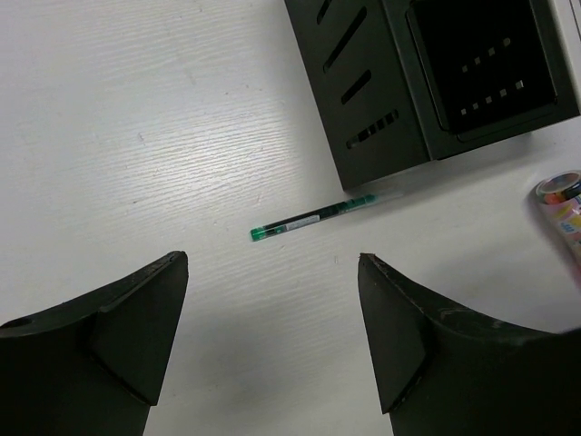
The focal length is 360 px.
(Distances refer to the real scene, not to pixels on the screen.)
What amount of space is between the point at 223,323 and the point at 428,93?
0.223 m

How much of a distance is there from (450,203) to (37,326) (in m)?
0.342

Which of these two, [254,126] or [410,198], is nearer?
[254,126]

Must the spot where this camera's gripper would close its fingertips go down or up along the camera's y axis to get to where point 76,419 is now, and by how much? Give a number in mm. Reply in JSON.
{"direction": "down", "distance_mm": 25}

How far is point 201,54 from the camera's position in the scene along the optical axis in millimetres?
298

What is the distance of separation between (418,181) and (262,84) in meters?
0.167

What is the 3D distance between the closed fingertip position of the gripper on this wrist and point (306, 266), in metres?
0.162

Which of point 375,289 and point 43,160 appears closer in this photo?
point 375,289

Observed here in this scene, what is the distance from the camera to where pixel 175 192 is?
28.9 cm

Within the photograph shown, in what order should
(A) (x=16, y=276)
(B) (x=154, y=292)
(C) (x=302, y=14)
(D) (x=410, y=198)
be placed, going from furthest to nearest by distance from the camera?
(D) (x=410, y=198) > (C) (x=302, y=14) > (A) (x=16, y=276) > (B) (x=154, y=292)

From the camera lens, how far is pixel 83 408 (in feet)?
0.247

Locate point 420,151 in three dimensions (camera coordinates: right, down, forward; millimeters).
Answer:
(75, -39, 195)

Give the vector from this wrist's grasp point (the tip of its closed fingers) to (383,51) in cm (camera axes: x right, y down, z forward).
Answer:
(6.2, -11.3, 5.1)

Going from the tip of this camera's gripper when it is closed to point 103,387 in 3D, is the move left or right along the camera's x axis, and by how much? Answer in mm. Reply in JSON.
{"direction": "left", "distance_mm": 36}

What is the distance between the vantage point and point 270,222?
303 mm

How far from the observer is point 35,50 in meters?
0.272

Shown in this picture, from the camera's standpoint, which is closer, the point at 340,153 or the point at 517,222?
the point at 340,153

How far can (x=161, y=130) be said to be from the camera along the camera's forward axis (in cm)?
28.8

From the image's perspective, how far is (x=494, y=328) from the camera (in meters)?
0.071

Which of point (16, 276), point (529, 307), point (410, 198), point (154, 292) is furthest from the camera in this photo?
point (529, 307)

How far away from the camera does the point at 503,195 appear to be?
0.352m

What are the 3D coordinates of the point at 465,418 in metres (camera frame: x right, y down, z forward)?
(0.034, 0.037, 0.066)

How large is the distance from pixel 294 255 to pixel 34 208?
20.6 cm

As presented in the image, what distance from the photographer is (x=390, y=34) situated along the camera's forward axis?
192mm

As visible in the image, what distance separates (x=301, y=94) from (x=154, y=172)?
14.3cm

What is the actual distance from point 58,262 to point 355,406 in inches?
10.71

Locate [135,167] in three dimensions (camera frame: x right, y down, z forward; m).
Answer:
(-0.118, -0.043, 0.283)
